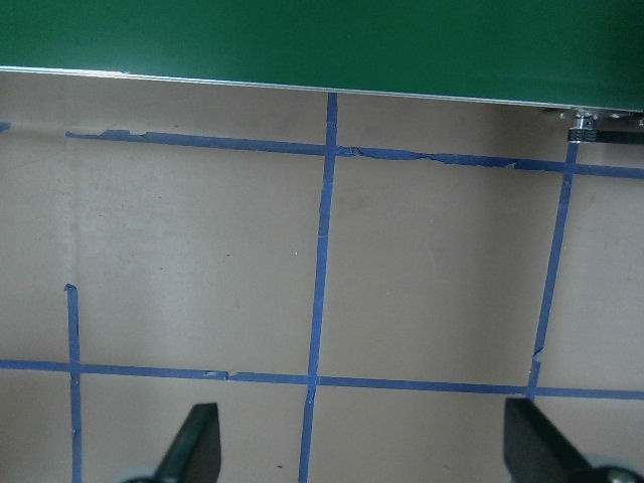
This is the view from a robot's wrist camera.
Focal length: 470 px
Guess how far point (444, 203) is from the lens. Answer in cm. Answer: ~46.7 centimetres
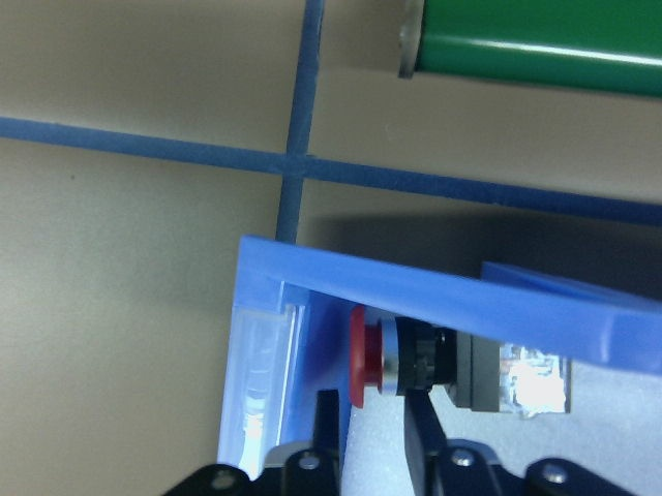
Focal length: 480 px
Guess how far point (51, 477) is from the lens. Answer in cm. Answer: ~24.1 centimetres
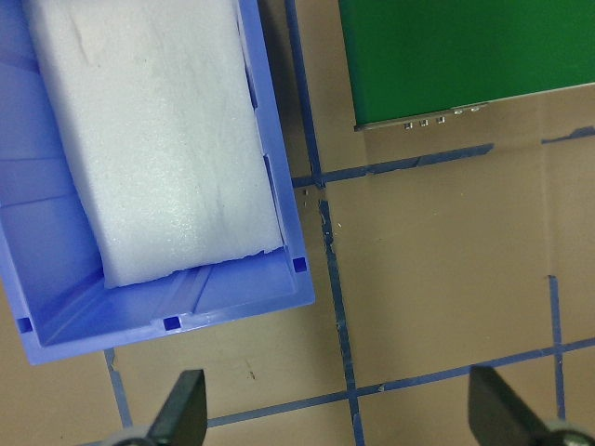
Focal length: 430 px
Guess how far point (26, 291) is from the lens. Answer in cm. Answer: ~29.4 centimetres
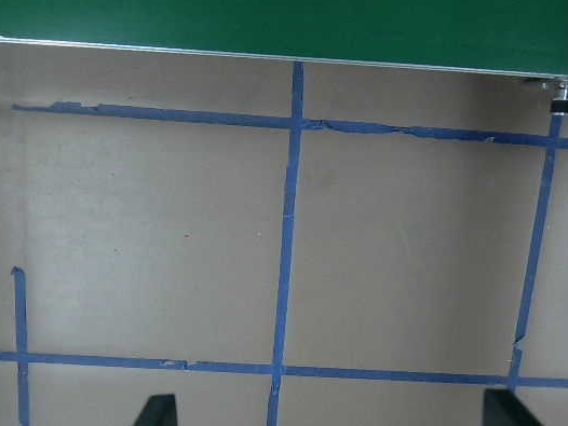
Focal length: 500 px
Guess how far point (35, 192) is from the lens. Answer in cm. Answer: ~45.9 centimetres
